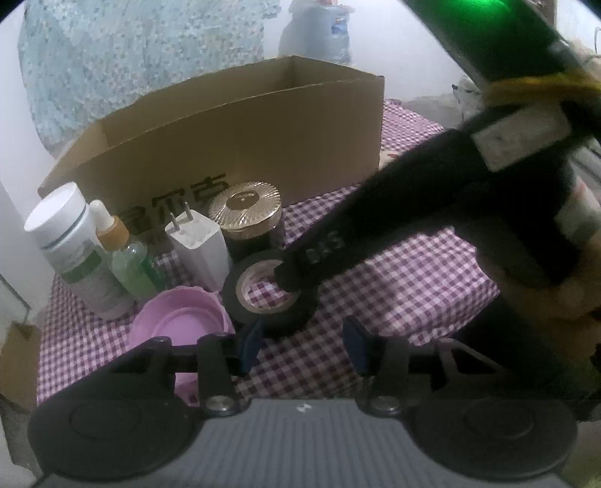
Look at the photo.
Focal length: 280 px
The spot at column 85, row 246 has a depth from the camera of 16 centimeters.
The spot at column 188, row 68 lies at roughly 113 centimeters from the camera.
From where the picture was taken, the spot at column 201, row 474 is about 4 centimeters away.
